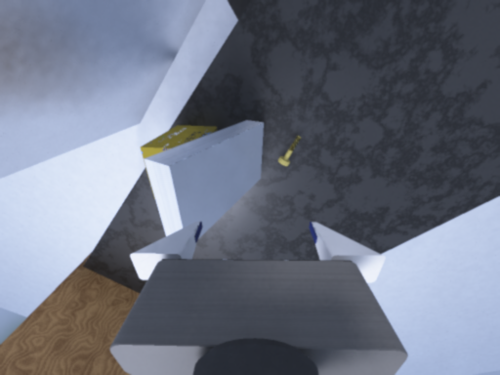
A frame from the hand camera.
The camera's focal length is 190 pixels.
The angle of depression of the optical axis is 59 deg.
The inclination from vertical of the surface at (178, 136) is 0 deg.
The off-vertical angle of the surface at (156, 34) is 0 deg.
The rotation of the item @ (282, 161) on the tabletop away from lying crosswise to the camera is 65 deg.
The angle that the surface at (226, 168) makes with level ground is 67 deg.
